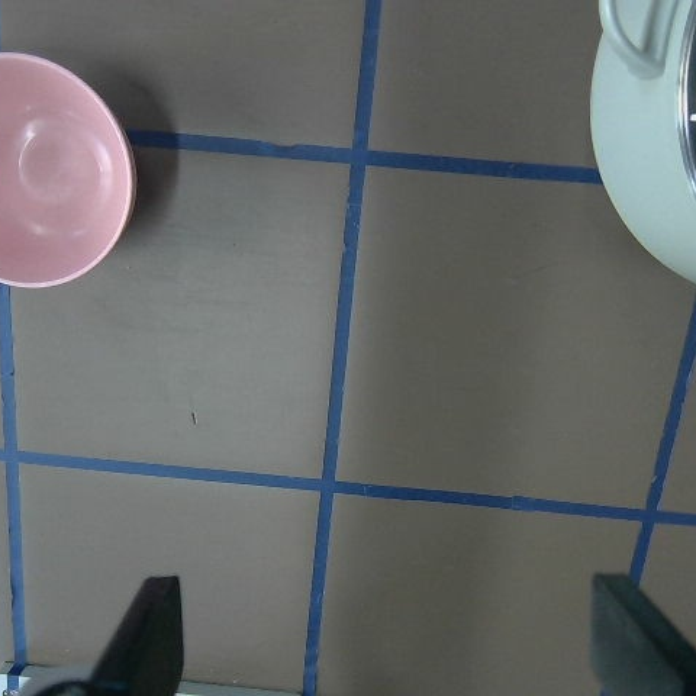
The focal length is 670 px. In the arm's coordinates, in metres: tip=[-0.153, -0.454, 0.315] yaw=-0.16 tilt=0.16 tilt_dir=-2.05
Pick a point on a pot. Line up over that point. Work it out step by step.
Pot: pixel (692, 73)
Spot straight below the gripper: (371, 316)
Offset right in the image ~ 0.142 m
Offset up in the image ~ 0.139 m
Image right, in the arm's axes = (cos(yaw), sin(yaw)) = (cos(-0.16), sin(-0.16)) = (0.987, -0.159)
Image up, in the arm's axes = (-sin(yaw), cos(yaw)) = (0.159, 0.987)
Move = offset right * image right + offset up * image up = 0.142 * (0.987, -0.159) + 0.139 * (0.159, 0.987) = (0.162, 0.115) m
New position = tip + move = (-0.153, -0.454) + (0.162, 0.115) = (0.009, -0.339) m
Distance to move = sqrt(0.162**2 + 0.115**2) = 0.199 m
Lined up to begin with (within 0.02 m)? 0.199 >= 0.02, so no
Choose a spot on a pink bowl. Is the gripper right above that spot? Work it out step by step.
Pink bowl: pixel (25, 174)
Spot straight below the gripper: (371, 316)
Offset right in the image ~ -0.225 m
Offset up in the image ~ 0.097 m
Image right, in the arm's axes = (cos(yaw), sin(yaw)) = (cos(-0.16), sin(-0.16)) = (0.987, -0.159)
Image up, in the arm's axes = (-sin(yaw), cos(yaw)) = (0.159, 0.987)
Move = offset right * image right + offset up * image up = -0.225 * (0.987, -0.159) + 0.097 * (0.159, 0.987) = (-0.207, 0.132) m
New position = tip + move = (-0.153, -0.454) + (-0.207, 0.132) = (-0.360, -0.322) m
Distance to move = sqrt((-0.207)**2 + 0.132**2) = 0.246 m
Lined up (within 0.02 m)? 0.246 >= 0.02, so no
